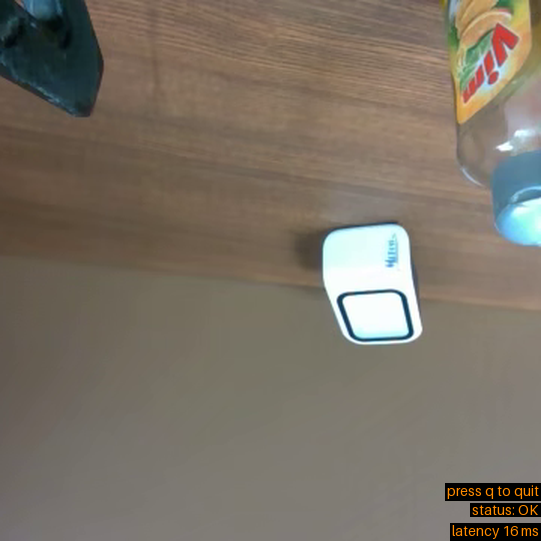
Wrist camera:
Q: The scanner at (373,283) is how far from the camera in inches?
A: 19.1
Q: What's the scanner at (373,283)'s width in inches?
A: 3.6
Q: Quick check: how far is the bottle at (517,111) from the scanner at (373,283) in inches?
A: 12.1
